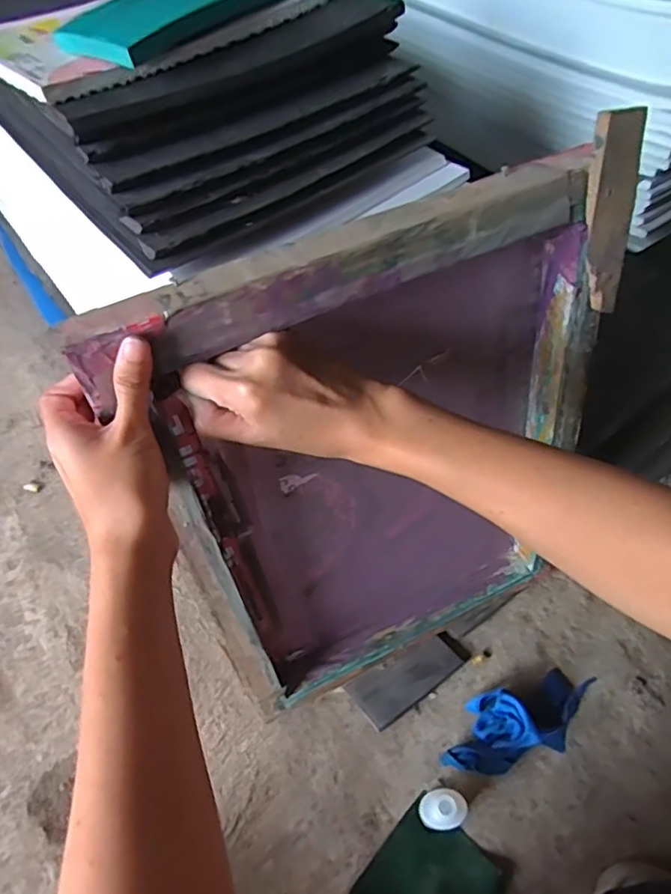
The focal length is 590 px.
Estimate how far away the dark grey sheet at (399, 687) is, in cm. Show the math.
Opposite edges: (362, 711), (454, 638)
Real size ≈ 12.6 cm
Size in the image = √((454 − 362)² + (711 − 638)²) = 117 px
Distance from the camera = focal length × real size ÷ size in the image = 590 × 12.6 ÷ 117 = 63.5 cm
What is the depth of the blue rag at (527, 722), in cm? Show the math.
Opposite edges: (441, 763), (596, 679)
Real size ≈ 17.7 cm
Size in the image = √((596 − 441)² + (763 − 679)²) = 176 px
Distance from the camera = focal length × real size ÷ size in the image = 590 × 17.7 ÷ 176 = 59.3 cm
